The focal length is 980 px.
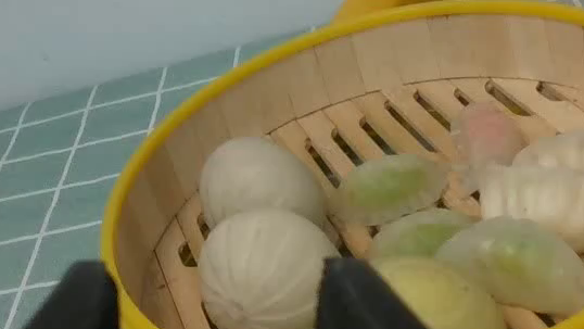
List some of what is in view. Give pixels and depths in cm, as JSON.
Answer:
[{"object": "steamer", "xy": [453, 50], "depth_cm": 43.5}]

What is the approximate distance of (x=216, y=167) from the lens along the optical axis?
0.362 metres

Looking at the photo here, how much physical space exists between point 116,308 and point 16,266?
1.237 ft

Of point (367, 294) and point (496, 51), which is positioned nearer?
point (367, 294)

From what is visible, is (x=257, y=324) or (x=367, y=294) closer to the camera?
(x=367, y=294)

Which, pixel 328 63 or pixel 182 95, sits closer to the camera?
pixel 328 63

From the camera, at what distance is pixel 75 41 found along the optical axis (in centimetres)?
60.1

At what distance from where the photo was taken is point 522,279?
0.313m

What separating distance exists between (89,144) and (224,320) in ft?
0.813

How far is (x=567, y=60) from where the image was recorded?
0.405m

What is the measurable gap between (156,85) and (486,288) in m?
0.317

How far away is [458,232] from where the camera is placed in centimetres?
33.2

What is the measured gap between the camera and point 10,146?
0.571 meters

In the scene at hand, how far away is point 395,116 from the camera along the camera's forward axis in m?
0.445

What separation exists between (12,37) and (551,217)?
383mm

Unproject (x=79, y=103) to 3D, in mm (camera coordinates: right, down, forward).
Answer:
(-130, -37, 593)

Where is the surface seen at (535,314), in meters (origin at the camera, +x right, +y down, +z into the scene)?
(0.075, 0.046, 0.317)

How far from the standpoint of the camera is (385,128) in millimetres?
429
